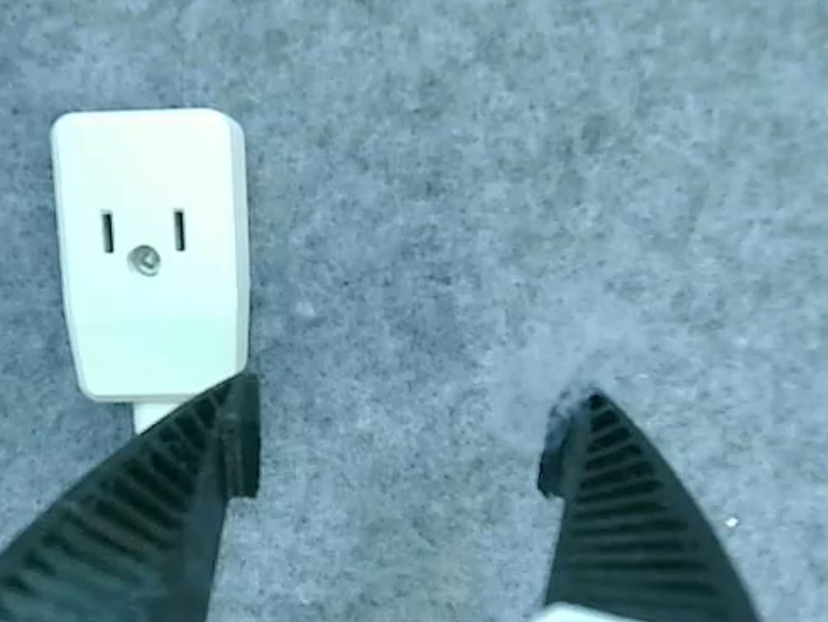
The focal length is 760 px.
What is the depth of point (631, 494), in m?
0.099
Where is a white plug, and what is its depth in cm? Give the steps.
Location: (151, 181)
Opposite edges: (63, 273), (247, 265)
Size in the image = sqrt((247 - 63)**2 + (273 - 265)**2) = 184 px
Physical size ~ 3.0 cm
Distance from the camera = focal length * physical size / size in the image = 760 * 3.0 / 184 = 12.4 cm
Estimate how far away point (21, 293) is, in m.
0.146
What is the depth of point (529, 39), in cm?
13.8
